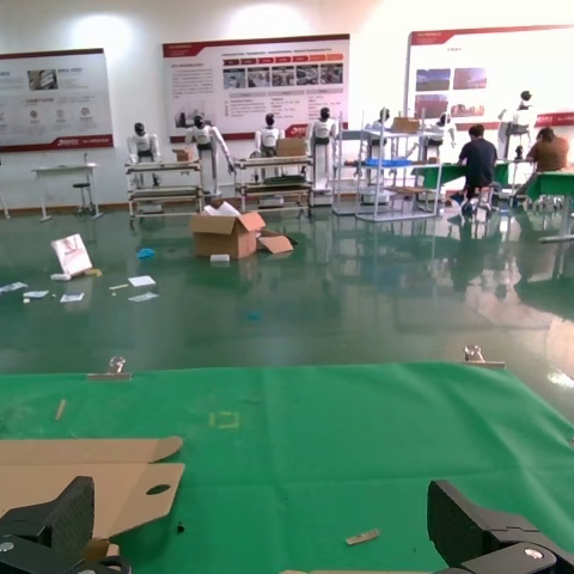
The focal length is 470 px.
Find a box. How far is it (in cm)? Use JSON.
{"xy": [219, 233], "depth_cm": 438.9}
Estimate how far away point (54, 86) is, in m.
6.666
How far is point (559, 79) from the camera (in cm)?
657.6
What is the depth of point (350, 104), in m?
6.989
